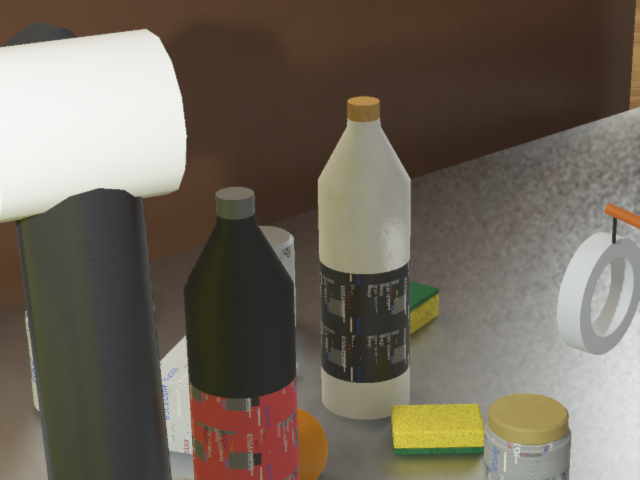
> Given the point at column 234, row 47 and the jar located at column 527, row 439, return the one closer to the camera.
the jar located at column 527, row 439
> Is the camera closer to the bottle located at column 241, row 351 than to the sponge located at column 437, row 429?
yes
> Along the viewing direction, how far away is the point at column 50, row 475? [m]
approx. 0.94m
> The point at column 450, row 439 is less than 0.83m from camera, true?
no
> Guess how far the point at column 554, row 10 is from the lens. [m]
approx. 2.30m
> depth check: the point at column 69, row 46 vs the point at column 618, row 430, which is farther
the point at column 618, row 430
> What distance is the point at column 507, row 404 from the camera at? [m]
approx. 1.28m
